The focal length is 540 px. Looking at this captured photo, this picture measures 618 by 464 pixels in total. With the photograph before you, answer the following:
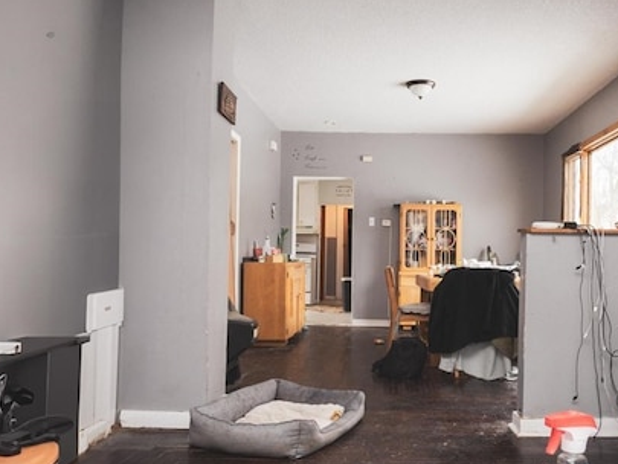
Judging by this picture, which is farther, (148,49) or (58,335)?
(148,49)

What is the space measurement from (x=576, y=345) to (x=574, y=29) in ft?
7.81

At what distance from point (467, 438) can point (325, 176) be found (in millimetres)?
5177

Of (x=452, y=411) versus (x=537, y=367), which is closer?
(x=537, y=367)

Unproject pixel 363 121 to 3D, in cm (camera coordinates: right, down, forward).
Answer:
(71, -138, 683)

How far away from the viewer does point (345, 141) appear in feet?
24.6

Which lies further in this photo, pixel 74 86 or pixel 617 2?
pixel 617 2

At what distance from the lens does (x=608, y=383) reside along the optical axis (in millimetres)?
2694

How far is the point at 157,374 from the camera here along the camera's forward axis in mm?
3029

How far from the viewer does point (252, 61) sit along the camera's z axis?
4.86 metres

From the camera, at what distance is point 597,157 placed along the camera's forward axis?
218 inches

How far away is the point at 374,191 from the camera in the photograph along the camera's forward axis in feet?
24.3

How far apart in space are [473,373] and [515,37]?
258 centimetres

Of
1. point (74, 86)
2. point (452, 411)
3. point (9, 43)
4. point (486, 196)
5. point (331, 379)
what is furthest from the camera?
point (486, 196)

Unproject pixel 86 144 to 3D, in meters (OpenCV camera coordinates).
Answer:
(-1.06, -0.42, 2.77)

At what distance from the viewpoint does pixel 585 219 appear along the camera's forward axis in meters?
5.76

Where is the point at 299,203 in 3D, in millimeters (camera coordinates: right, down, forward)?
(-139, -510, 10093)

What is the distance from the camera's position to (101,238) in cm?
290

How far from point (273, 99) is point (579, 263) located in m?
4.11

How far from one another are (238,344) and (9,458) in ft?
7.95

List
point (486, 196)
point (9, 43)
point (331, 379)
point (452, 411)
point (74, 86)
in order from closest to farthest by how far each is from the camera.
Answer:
point (9, 43), point (74, 86), point (452, 411), point (331, 379), point (486, 196)

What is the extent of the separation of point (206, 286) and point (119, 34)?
56.0 inches

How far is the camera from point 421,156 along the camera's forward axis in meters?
7.39
